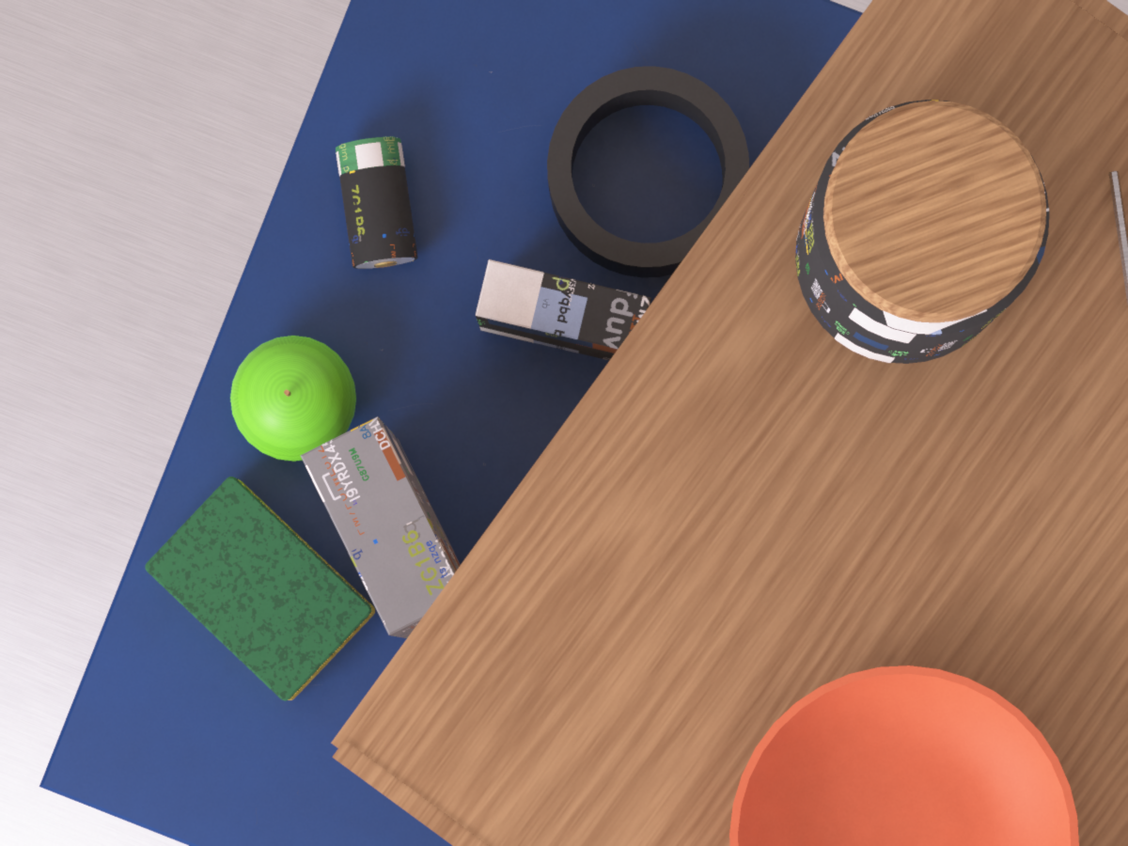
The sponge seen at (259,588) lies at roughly 1.78 m from the camera.
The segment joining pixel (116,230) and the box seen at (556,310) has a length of 0.84 m.
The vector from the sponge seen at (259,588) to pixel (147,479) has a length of 0.74 m.
